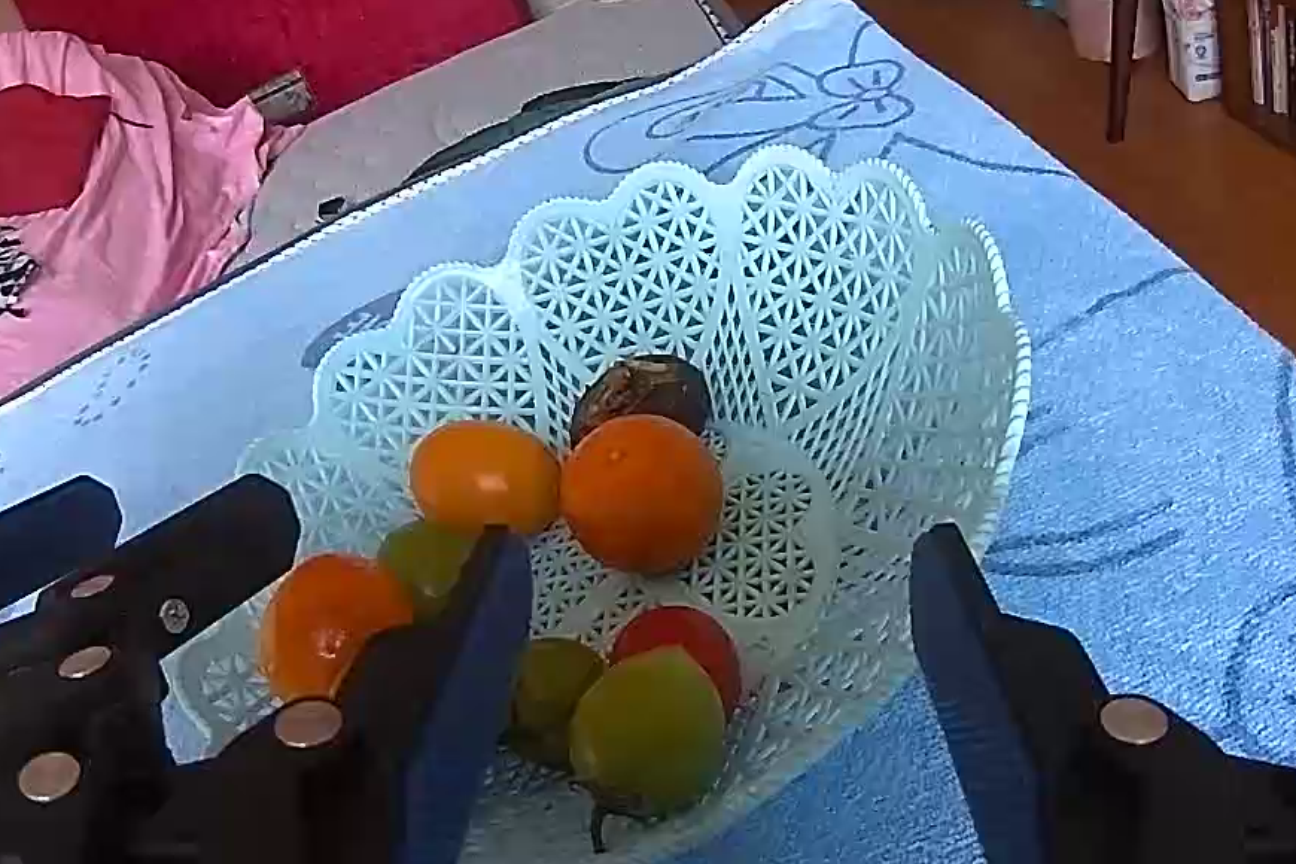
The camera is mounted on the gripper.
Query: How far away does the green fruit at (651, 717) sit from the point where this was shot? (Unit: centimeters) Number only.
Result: 14.9
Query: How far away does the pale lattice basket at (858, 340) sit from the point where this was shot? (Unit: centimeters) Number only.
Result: 23.7
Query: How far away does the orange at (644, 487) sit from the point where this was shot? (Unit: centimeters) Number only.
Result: 20.8
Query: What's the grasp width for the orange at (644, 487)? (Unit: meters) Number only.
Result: 0.038
